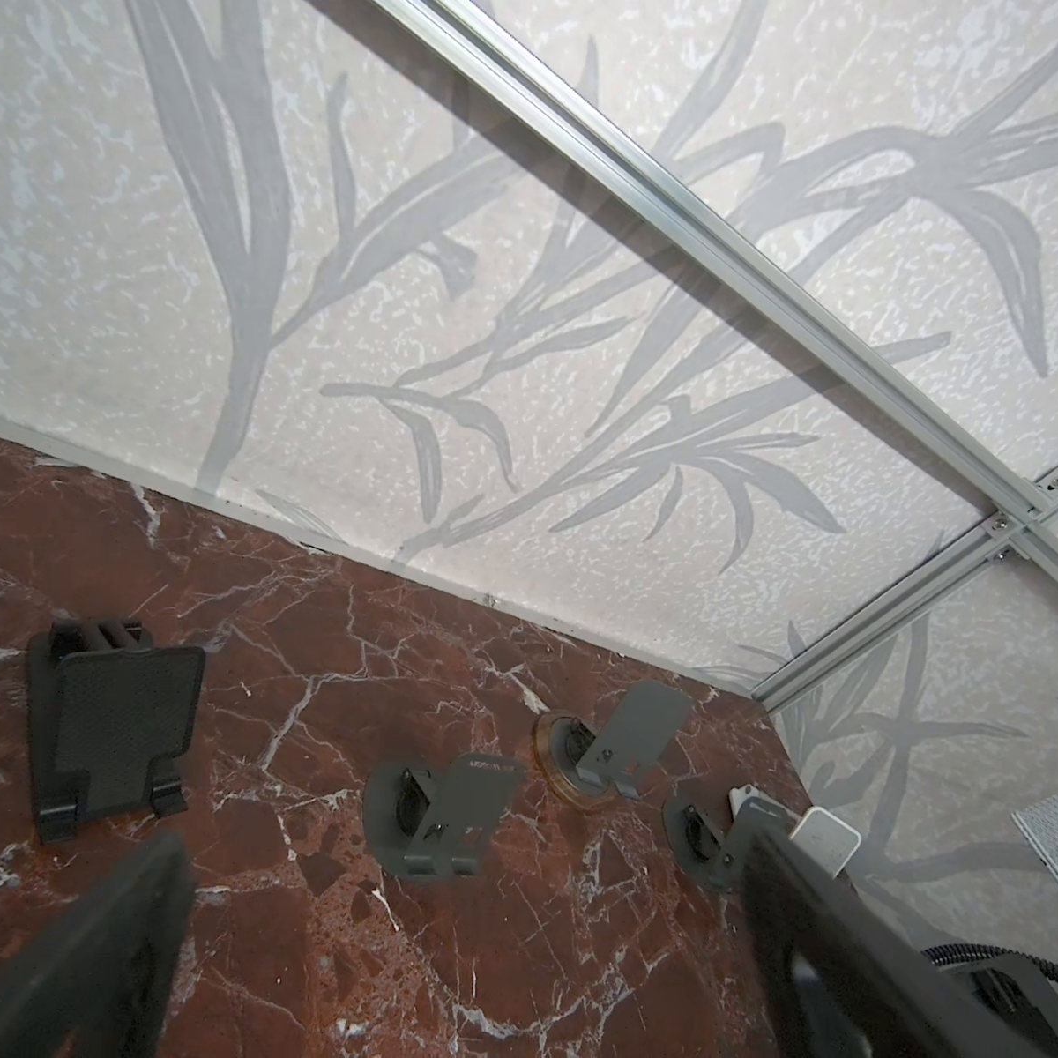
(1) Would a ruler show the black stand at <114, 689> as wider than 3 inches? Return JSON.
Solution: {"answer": true}
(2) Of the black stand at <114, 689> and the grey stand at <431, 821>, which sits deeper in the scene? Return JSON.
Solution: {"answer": "grey stand"}
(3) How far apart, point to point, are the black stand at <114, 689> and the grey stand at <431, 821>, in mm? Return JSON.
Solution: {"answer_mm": 202}
